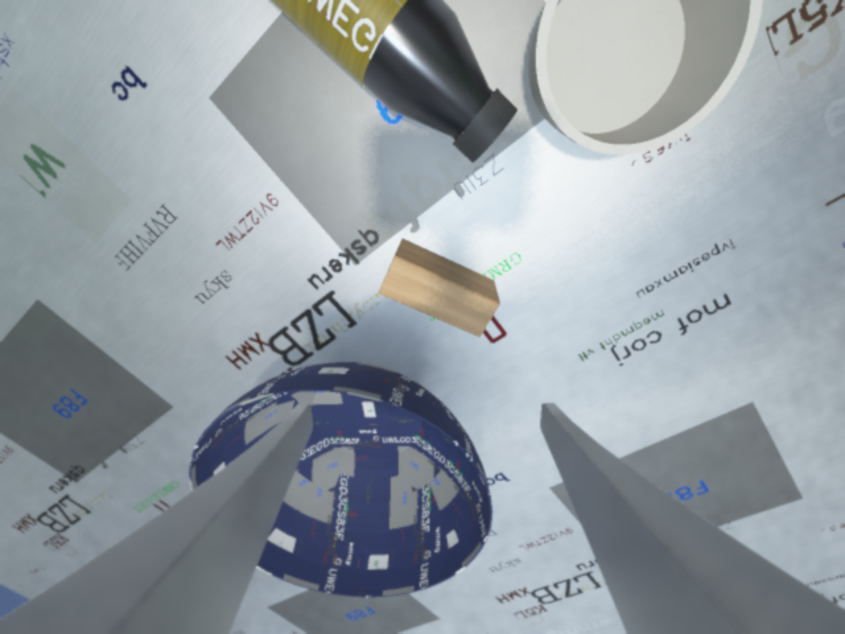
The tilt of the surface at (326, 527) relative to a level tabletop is 62 degrees.
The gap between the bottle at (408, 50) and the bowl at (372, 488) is 114 mm.
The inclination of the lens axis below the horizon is 63 degrees.
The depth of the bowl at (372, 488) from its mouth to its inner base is 77 mm.
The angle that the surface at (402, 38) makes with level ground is 2 degrees.
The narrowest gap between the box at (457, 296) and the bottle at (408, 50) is 55 mm.
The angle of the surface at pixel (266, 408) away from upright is 35 degrees.
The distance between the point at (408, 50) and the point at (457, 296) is 111 mm.
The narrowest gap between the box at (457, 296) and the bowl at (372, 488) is 37 mm.
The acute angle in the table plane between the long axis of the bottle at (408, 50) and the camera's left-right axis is 40 degrees.
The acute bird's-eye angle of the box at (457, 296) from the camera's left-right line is 24 degrees.
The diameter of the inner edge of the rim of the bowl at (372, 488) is 167 mm.
